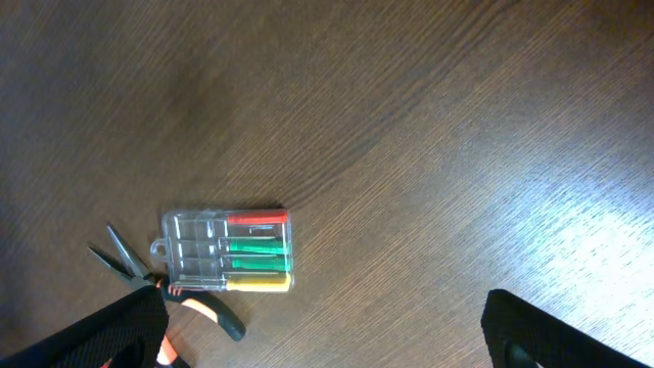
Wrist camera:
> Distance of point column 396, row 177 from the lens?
Point column 396, row 177 sits about 27.5 cm away.
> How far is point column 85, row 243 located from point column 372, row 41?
They're about 32.6 cm apart.
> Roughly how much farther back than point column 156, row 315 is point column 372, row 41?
Point column 372, row 41 sits 17.0 cm further back.
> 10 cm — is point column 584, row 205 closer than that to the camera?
no
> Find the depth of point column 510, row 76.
Maybe 25.2 cm.
